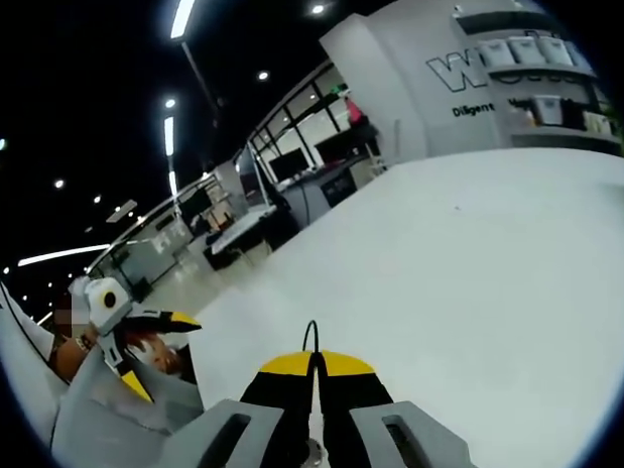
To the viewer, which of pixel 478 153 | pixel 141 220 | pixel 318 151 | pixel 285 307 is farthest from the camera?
pixel 141 220

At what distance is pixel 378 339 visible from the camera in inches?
8.69

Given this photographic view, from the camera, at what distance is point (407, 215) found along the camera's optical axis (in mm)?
472

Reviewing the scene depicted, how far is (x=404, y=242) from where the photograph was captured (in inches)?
14.92

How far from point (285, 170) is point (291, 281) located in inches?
97.62

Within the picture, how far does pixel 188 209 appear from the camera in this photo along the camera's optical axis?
3.16 meters

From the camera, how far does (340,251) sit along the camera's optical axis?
0.47 meters

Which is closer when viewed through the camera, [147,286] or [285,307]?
[285,307]

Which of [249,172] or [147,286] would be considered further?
[147,286]

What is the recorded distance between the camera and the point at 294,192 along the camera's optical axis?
2.25 metres

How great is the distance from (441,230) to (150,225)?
5.77 m

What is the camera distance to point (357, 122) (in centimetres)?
218.7

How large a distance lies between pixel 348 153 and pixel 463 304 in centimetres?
301.3

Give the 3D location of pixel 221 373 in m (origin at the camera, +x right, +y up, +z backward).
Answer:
(-0.150, -0.224, -0.268)

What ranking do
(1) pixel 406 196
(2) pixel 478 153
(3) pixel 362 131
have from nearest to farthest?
(1) pixel 406 196 < (2) pixel 478 153 < (3) pixel 362 131

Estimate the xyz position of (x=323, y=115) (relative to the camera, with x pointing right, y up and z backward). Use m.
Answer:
(0.183, 2.104, -3.354)

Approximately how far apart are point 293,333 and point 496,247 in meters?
0.34

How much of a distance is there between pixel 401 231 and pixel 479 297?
0.25m

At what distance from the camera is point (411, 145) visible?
156.9cm

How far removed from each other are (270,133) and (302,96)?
134.3 centimetres

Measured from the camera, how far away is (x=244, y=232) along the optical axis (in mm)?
675

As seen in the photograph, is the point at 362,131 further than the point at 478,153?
Yes

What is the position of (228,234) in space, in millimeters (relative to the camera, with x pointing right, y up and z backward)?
(-328, 0, -790)
